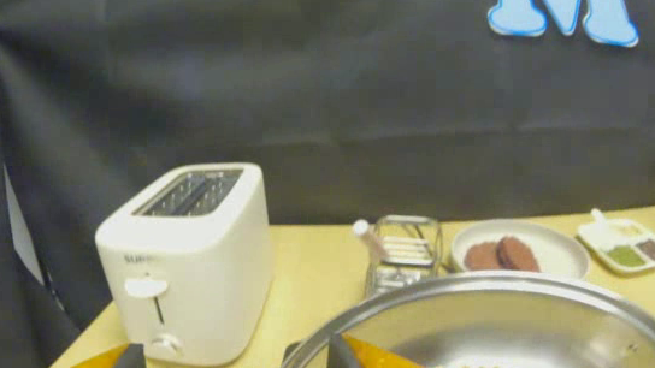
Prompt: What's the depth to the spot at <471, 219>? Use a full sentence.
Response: Along the camera's viewing axis, the spot at <471, 219> is 699 mm out.

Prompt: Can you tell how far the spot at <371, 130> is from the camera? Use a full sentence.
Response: The distance between the camera and the spot at <371, 130> comes out to 643 mm.

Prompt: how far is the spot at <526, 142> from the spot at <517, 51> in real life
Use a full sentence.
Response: The distance from the spot at <517, 51> to the spot at <526, 142> is 182 mm.

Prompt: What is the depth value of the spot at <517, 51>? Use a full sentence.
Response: The spot at <517, 51> appears at a camera distance of 590 mm.

